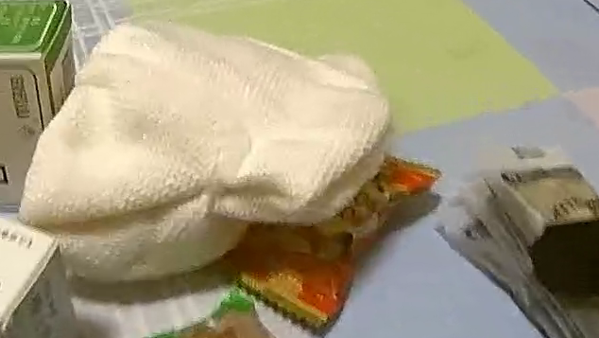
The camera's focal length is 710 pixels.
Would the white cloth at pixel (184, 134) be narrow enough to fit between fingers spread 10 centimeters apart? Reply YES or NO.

YES

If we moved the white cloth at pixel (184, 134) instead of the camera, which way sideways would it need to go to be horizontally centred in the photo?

right

